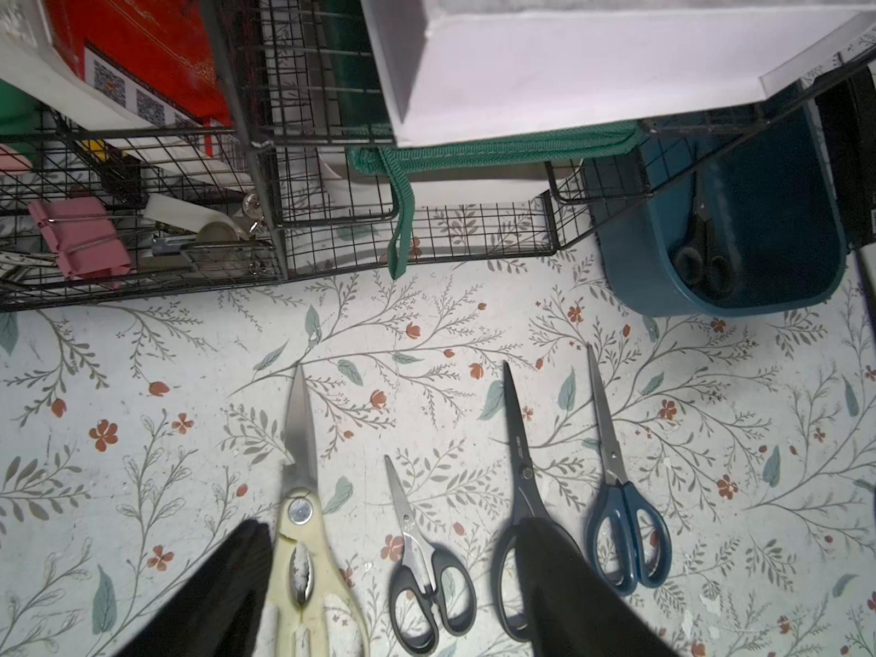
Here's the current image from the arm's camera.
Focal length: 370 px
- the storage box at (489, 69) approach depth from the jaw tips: 0.070 m
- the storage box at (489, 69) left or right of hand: Right
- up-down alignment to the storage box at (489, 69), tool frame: Up 0.103 m
